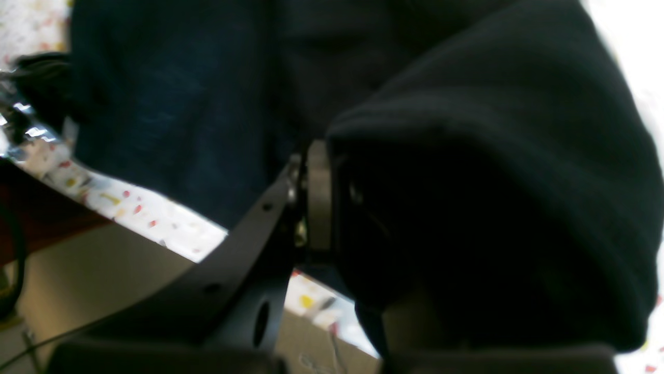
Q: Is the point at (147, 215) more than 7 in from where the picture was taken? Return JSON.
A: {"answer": true}
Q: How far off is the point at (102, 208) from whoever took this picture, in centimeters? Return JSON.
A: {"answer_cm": 32.3}
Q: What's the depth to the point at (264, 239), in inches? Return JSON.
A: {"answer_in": 2.8}
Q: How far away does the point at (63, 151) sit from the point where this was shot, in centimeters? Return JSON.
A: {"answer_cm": 32.2}
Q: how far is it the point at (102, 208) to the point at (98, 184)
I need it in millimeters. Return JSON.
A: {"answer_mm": 28}
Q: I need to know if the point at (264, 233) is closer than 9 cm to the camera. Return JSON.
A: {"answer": true}
